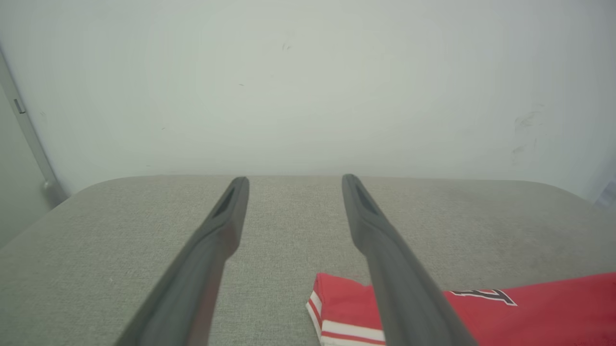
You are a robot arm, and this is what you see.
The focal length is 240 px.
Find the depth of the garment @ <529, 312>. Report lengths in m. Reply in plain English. Roughly 0.236 meters.
